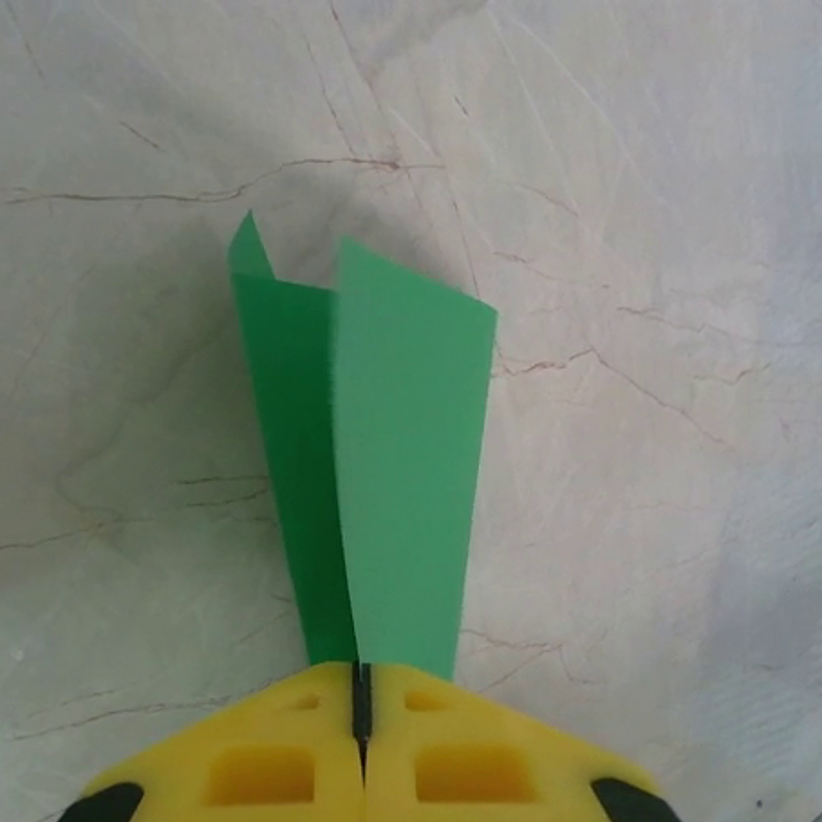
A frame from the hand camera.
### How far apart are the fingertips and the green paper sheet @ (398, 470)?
Something like 0.064 m.

